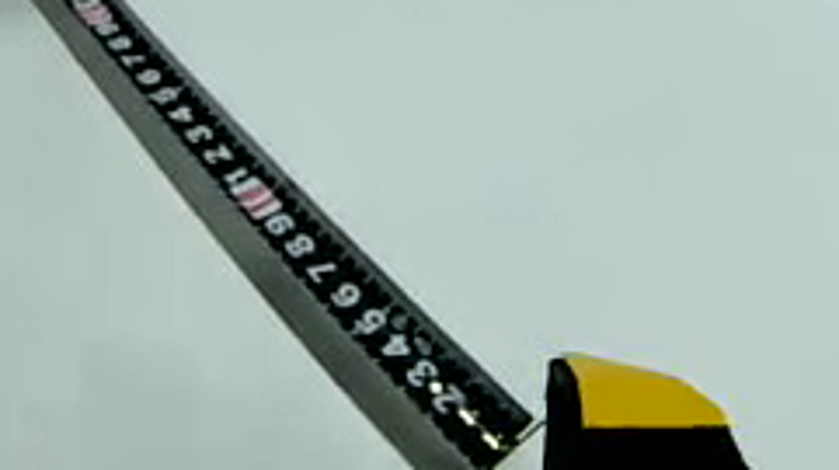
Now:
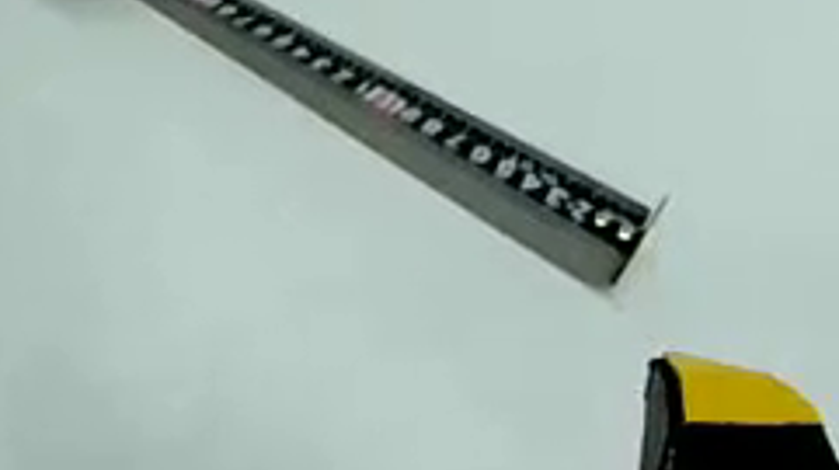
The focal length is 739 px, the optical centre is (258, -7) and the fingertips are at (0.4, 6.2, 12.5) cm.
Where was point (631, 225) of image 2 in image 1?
[502, 433]
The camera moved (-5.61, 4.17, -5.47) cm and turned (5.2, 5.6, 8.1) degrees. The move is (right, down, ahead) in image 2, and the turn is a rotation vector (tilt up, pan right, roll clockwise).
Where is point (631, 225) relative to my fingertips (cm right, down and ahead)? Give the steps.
Same point in image 1: (502, 433)
Lens distortion: too large to triangulate
Estimated depth ~ 20.6 cm
Right of the camera ~ 11.9 cm
Down from the camera ~ 7.4 cm
From the fingertips = (right, down, depth) - fingertips = (11.9, 7.4, 20.6) - (0.4, 6.2, 12.5) = (11.5, 1.2, 8.1) cm
Between the fingers? no
